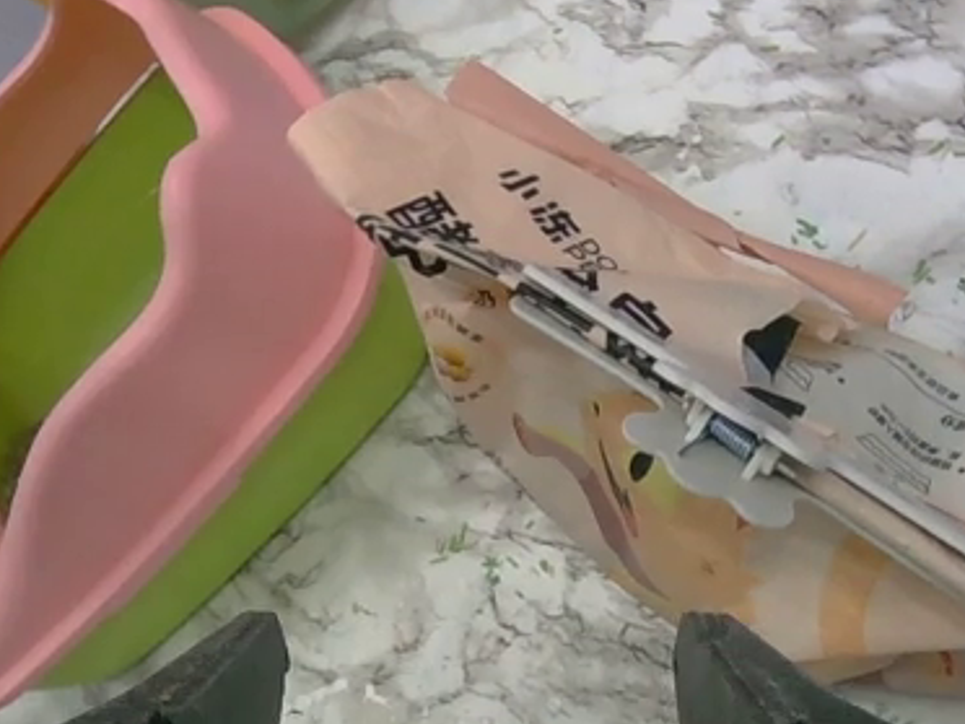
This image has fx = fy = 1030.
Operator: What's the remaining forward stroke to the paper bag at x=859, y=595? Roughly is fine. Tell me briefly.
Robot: 3 inches or so.
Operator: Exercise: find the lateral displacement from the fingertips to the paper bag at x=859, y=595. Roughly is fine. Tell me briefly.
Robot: Roughly 4 inches to the right.
